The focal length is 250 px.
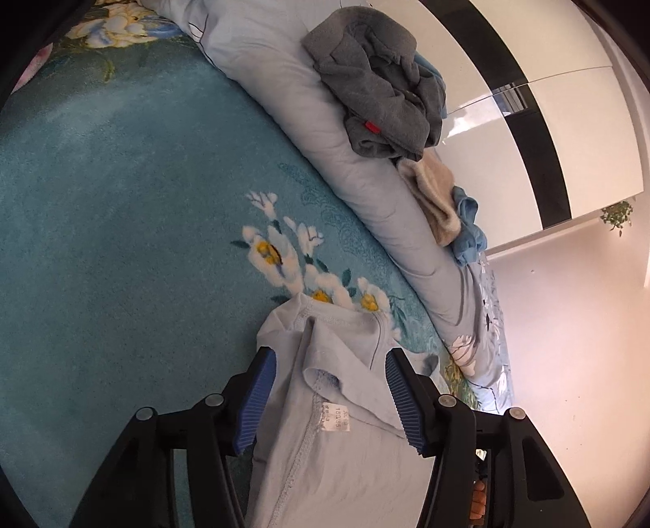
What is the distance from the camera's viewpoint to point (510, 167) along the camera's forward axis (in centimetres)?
115.8

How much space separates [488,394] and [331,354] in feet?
1.927

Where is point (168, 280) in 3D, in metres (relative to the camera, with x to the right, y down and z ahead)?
(-0.099, -0.004, 0.131)

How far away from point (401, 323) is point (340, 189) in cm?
18.9

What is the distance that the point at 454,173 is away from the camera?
136.1cm

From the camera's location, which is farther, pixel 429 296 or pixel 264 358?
pixel 429 296

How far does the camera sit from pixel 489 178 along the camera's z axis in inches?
50.15

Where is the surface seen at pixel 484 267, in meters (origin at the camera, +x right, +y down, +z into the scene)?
(0.757, -0.093, 1.049)

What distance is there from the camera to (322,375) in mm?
153

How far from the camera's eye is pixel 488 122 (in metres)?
1.026

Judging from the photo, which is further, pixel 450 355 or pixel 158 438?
pixel 450 355

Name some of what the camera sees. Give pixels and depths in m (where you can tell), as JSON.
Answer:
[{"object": "shirt", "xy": [341, 439]}, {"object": "crumpled garment", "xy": [378, 85], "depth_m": 0.233}, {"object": "bed blanket", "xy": [122, 211], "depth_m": 0.112}]

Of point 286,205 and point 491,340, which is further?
point 491,340

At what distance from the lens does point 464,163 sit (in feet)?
4.213

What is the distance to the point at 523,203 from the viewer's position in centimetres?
126.8

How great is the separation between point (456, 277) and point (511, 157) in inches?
54.00

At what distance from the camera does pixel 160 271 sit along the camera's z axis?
12.8 cm
